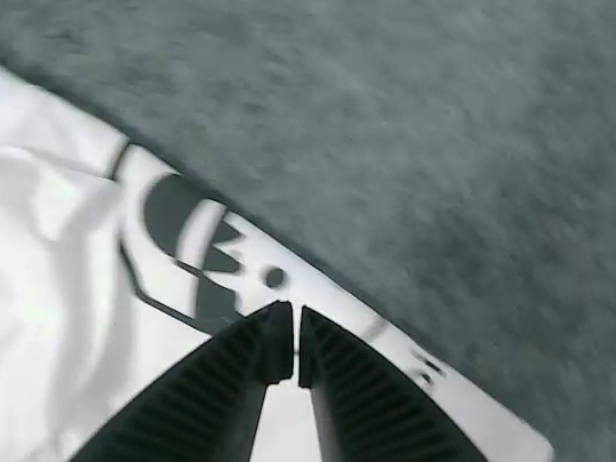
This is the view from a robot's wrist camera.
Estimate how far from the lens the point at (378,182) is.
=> Close to 0.228m.
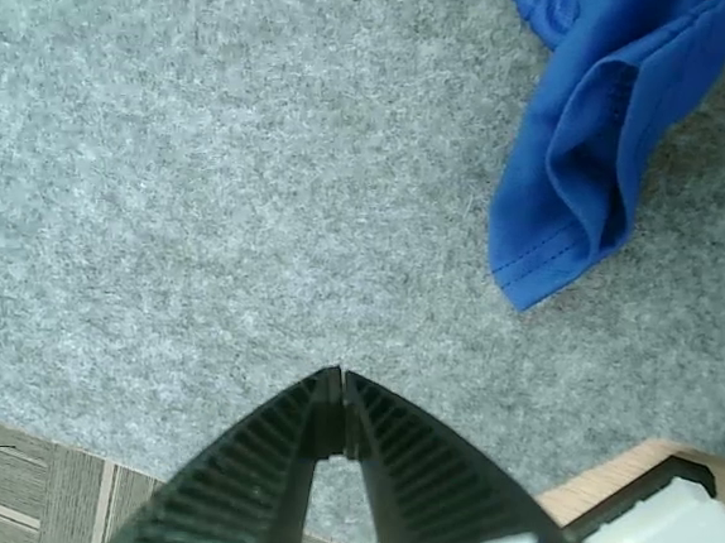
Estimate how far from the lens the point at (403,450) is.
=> Close to 0.100m.
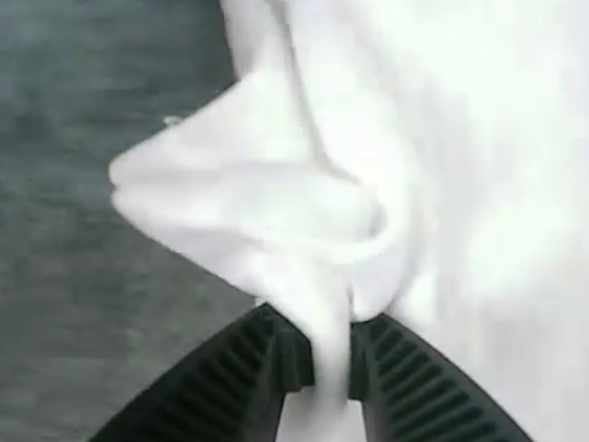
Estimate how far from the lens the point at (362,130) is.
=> Close to 0.123m.
